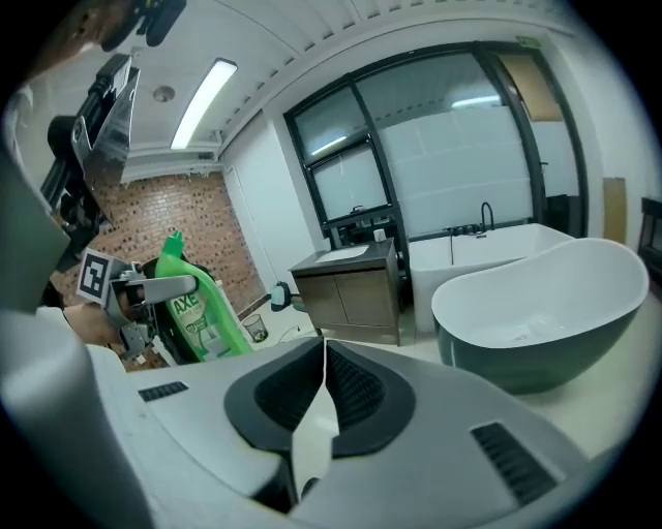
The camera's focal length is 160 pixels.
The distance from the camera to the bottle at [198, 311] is 0.2 metres.
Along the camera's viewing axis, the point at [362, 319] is 1.1 metres out.
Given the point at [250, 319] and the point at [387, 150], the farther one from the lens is the point at [250, 319].
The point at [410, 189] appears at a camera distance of 1.4 metres.
